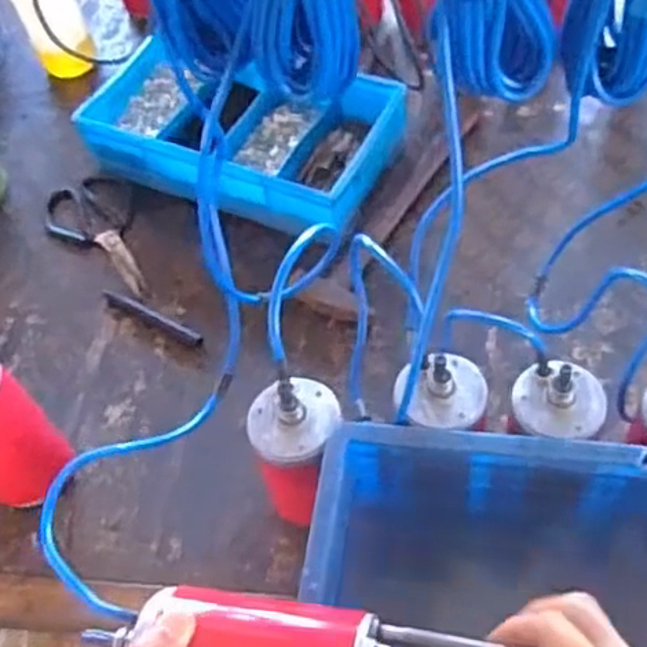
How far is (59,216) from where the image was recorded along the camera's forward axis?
96.3 cm

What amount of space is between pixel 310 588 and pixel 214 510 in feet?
0.831

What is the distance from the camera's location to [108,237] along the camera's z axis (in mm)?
935

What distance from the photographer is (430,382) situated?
24.22 inches

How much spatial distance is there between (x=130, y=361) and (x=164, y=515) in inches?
6.66

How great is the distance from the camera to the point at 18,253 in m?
0.944

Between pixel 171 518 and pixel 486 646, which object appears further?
pixel 171 518

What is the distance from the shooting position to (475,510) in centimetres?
66.8

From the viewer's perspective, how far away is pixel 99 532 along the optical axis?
741mm

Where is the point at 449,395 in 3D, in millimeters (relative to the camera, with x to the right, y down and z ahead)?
(99, 57, 616)

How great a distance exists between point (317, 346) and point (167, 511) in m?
0.217

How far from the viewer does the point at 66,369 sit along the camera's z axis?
2.765 ft

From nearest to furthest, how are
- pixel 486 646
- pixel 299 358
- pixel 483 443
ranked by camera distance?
pixel 486 646, pixel 483 443, pixel 299 358

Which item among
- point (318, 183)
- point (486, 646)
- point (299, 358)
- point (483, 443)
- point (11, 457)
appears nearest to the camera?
point (486, 646)

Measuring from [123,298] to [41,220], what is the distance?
6.81 inches

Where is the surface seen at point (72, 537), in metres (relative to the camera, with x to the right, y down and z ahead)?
(-0.223, 0.192, 0.739)

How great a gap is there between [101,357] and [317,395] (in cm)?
30.5

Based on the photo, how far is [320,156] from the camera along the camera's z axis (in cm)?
93.6

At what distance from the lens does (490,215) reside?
0.875 metres

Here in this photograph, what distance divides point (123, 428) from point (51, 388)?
0.295 feet

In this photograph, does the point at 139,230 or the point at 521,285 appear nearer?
the point at 521,285

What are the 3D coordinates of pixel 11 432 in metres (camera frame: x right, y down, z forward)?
(-0.261, 0.092, 0.701)
